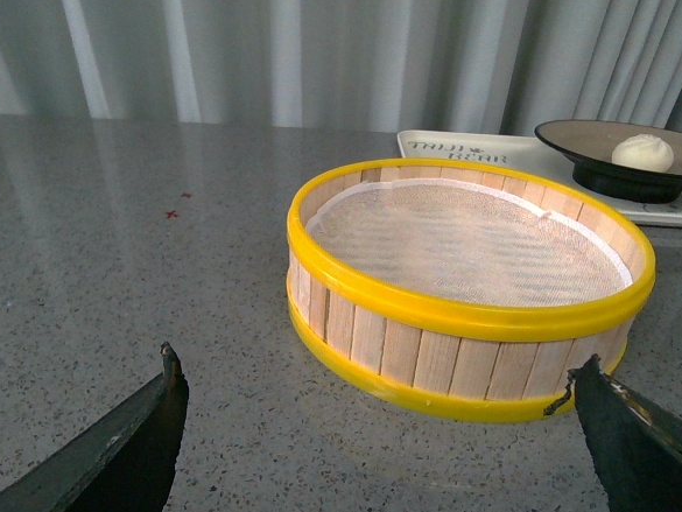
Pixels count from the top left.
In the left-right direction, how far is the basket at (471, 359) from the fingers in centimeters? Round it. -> 5 right
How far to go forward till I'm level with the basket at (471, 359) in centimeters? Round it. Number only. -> 9
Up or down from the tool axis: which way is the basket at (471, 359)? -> down
